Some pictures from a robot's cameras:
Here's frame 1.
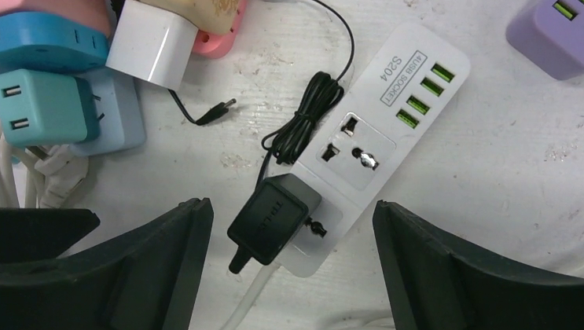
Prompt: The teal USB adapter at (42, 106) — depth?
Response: It's roughly 18.8 cm from the lens.

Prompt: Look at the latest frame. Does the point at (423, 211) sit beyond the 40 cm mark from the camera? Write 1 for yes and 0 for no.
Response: 0

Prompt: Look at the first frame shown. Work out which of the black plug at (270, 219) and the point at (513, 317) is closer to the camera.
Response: That's the point at (513, 317).

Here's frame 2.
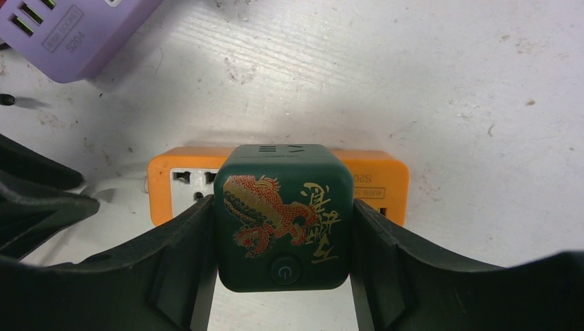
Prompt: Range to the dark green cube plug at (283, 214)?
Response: It's roughly 11.4 cm from the lens.

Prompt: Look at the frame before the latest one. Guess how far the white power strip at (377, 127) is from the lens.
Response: Around 19.2 cm.

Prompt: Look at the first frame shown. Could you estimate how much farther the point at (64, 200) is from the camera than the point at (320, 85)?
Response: Estimated 5.5 cm.

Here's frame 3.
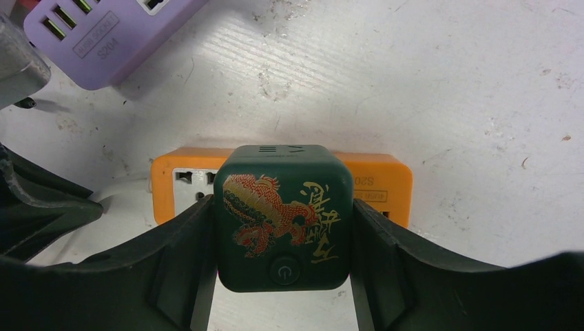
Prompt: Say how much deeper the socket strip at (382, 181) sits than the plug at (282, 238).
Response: My estimate is 6.2 cm.

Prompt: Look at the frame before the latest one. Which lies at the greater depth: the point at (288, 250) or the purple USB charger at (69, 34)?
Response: The purple USB charger at (69, 34).

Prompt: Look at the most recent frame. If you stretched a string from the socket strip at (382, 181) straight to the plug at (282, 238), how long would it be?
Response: Roughly 8.7 cm.

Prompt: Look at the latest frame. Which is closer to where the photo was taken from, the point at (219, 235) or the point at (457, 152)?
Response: The point at (219, 235) sits closer.

